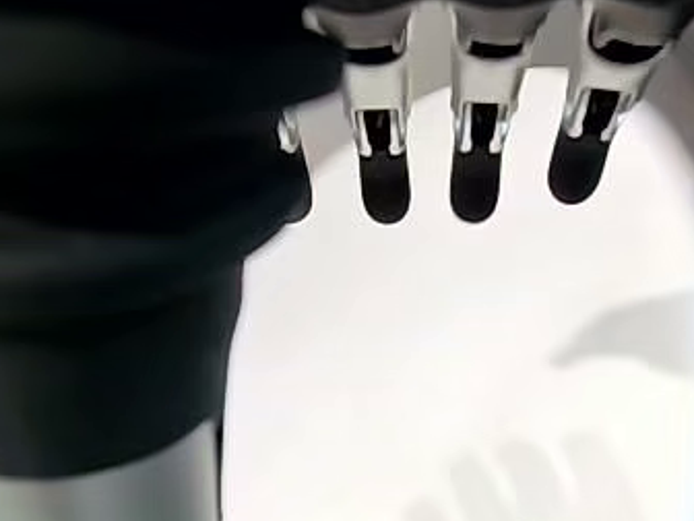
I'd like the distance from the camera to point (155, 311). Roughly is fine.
6 centimetres
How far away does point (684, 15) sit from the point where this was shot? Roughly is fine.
9 centimetres
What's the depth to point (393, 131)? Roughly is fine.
16 centimetres
